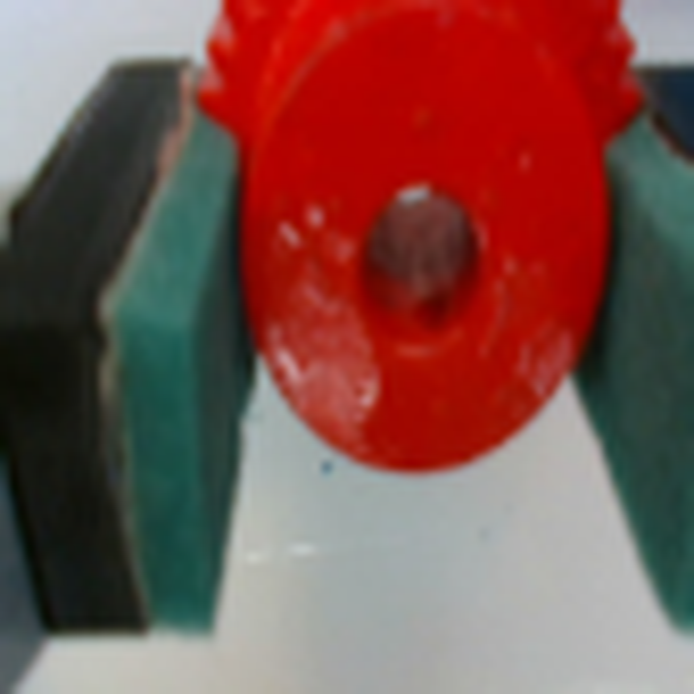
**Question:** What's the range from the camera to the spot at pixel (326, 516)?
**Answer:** 33.1cm.

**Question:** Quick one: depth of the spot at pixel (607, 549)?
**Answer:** It's 35.6cm away.

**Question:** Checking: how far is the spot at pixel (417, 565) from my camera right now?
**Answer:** The camera is 34.6cm from the spot at pixel (417, 565).

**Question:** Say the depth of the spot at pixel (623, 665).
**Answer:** It's 39.1cm away.

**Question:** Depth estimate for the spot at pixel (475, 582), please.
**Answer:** That's 35.3cm.

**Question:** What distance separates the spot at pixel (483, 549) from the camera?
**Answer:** 34.7cm from the camera.

